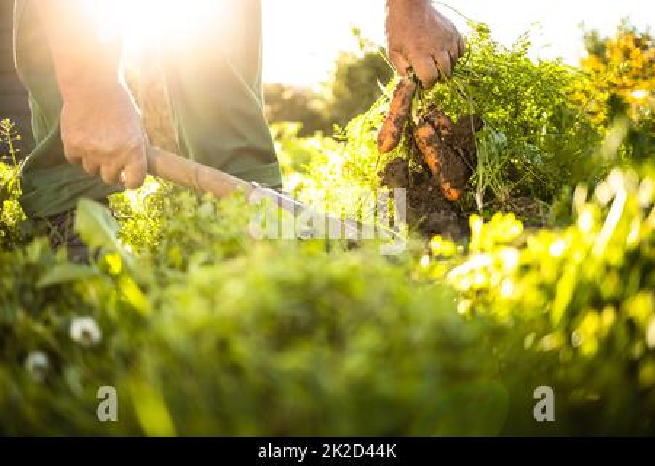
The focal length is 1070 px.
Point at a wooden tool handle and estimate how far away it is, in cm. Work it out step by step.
Pixel: (194, 174)
Endpoints: (149, 159), (249, 192)
Apparent size = sqrt((249 - 149)**2 + (192 - 159)**2) = 105 px
Physical size ~ 12.3 cm
Distance = focal length * physical size / apparent size = 1070 * 12.3 / 105 = 125.3 cm
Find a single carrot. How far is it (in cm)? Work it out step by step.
Pixel: (396, 115)
Endpoints: (383, 153), (411, 77)
Apparent size = sqrt((411 - 383)**2 + (153 - 77)**2) = 81 px
Physical size ~ 10.2 cm
Distance = focal length * physical size / apparent size = 1070 * 10.2 / 81 = 134.7 cm
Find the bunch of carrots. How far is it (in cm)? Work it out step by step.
Pixel: (433, 139)
Endpoints: (392, 98), (470, 175)
Apparent size = sqrt((470 - 392)**2 + (175 - 98)**2) = 110 px
Physical size ~ 13.8 cm
Distance = focal length * physical size / apparent size = 1070 * 13.8 / 110 = 134.2 cm
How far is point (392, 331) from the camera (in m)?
0.81
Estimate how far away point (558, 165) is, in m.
1.28
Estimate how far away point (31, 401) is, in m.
0.84
